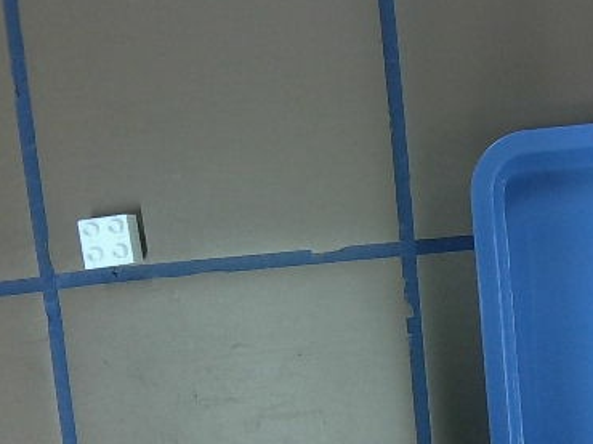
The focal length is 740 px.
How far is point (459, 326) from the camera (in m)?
0.500
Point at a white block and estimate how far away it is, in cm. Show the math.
Pixel: (111, 241)
Opposite edges: (82, 245), (137, 237)
Apparent size = √((137 − 82)² + (245 − 237)²) = 56 px
Physical size ≈ 3.5 cm
Distance = focal length × physical size / apparent size = 740 × 3.5 / 56 = 46.2 cm
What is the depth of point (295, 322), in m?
0.500
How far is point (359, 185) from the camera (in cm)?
49.1
